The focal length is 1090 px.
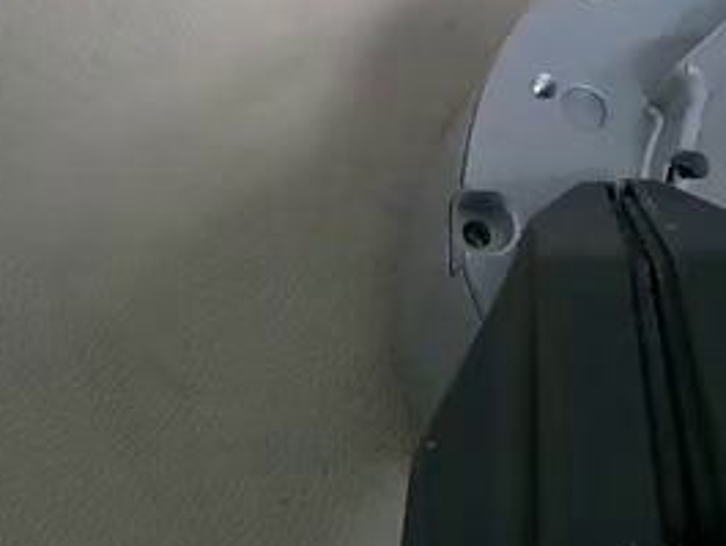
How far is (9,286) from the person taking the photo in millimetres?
124

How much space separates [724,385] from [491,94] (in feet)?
0.176

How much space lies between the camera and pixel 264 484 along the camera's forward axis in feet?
0.404

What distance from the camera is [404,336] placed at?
12.6 centimetres

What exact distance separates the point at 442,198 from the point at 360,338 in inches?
1.02

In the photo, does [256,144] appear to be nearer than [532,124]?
No

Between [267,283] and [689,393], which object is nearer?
[689,393]

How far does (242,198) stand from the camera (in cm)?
13.1

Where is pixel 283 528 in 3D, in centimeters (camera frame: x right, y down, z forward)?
(-0.8, 2.7, 12.2)

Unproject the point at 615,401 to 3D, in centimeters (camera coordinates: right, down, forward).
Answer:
(1.5, 0.8, 6.3)

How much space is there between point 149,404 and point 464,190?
0.043 m

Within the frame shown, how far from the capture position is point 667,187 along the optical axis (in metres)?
0.102

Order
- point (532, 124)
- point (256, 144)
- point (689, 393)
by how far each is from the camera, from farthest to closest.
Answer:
1. point (256, 144)
2. point (532, 124)
3. point (689, 393)

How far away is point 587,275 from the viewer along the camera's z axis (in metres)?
0.075

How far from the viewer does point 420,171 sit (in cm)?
13.6

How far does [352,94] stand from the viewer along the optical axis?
13.7 cm

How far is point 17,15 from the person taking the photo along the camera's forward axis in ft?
0.436

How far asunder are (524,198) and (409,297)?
0.075ft

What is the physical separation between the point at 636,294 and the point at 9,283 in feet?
0.250

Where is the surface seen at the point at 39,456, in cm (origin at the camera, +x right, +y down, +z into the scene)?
(-3.3, 1.8, 12.0)

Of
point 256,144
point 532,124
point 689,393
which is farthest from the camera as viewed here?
point 256,144

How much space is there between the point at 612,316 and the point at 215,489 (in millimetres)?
64
